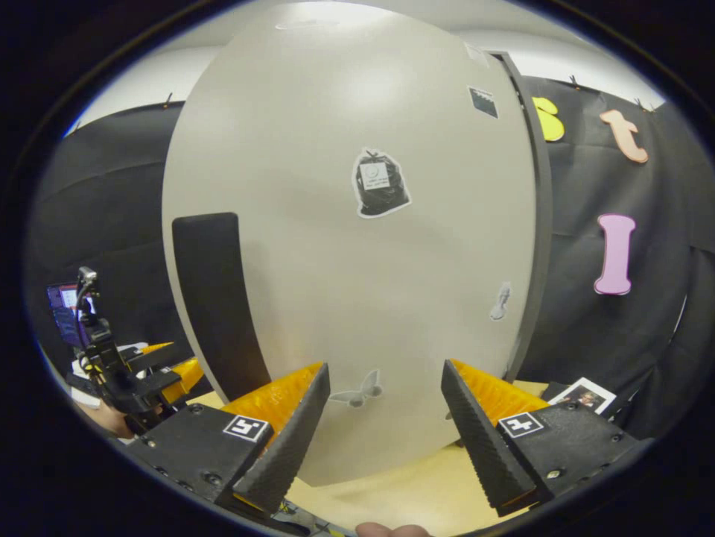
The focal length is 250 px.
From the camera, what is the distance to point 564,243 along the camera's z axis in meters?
0.568

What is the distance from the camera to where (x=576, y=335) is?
0.549 m

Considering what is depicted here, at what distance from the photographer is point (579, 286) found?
0.541m

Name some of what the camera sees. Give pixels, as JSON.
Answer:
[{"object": "cabinet door", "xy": [347, 246]}]

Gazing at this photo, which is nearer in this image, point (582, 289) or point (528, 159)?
point (528, 159)

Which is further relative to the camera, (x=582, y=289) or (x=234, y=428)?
(x=582, y=289)

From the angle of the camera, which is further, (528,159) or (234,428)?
(528,159)

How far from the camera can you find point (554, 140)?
50.1 cm

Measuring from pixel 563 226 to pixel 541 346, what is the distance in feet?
1.630

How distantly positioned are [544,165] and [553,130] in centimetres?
66.8

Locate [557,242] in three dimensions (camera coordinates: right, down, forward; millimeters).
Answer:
(660, -105, 588)

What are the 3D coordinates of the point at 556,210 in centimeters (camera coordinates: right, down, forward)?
(65.8, -23.0, 57.3)

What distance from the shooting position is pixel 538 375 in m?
0.645

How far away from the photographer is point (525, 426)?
0.169 ft

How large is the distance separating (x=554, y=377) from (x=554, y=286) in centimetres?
43.1

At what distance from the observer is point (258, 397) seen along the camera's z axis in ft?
0.317

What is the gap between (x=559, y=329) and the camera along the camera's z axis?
59.5 cm

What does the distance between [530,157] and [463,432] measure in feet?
1.088
